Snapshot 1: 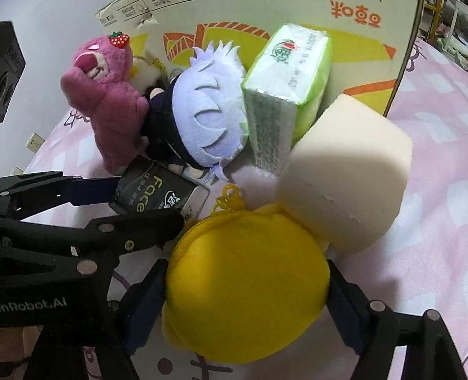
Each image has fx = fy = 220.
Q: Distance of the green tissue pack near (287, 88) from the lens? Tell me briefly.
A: 0.069 metres.
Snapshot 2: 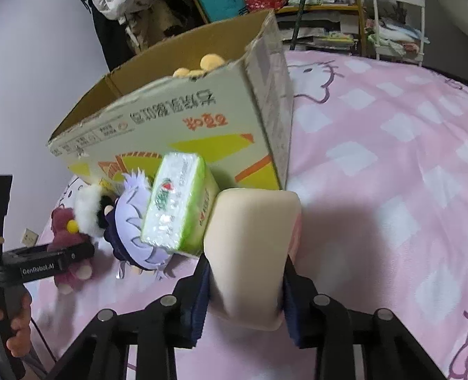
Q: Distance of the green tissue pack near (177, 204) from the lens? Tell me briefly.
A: Roughly 0.106 metres from the viewpoint.
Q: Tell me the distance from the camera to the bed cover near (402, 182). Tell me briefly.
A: Around 0.139 metres.
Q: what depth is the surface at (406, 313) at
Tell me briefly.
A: Around 0.091 metres.
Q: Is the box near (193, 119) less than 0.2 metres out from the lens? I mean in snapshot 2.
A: Yes.
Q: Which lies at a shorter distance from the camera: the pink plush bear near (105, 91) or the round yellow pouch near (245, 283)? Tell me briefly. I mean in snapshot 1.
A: That would be the round yellow pouch.
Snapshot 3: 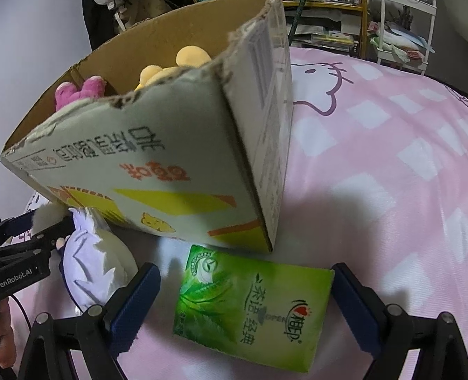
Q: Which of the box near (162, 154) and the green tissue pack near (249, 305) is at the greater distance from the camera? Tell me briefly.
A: The green tissue pack sits farther back.
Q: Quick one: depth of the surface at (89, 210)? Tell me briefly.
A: Estimated at 0.103 metres.
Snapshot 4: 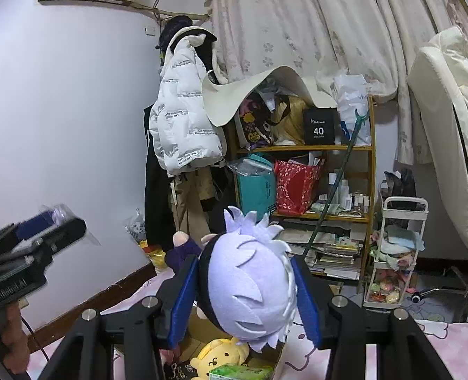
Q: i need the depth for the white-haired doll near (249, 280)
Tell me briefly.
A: 0.089 metres, roughly.
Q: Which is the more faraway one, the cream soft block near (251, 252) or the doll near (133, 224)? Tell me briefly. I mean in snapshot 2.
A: The doll lies farther out.
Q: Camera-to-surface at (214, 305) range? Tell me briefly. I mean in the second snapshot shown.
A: Estimated at 0.098 metres.
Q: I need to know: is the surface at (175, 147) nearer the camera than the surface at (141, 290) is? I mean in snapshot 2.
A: Yes.
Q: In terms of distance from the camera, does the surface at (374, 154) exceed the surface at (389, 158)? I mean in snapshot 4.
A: No.
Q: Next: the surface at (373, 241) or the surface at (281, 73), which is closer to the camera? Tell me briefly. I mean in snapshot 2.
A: It's the surface at (373, 241).
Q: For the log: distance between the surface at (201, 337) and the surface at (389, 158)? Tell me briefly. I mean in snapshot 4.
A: My estimate is 1.155 metres.
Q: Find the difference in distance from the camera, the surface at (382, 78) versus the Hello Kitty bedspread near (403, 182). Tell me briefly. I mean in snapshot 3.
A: My estimate is 0.074 metres.
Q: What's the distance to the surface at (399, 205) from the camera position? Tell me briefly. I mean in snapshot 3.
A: 0.116 metres.
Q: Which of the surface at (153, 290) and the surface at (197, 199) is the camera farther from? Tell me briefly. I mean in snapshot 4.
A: The surface at (197, 199) sits farther back.
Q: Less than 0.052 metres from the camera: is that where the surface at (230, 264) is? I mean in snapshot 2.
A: No.
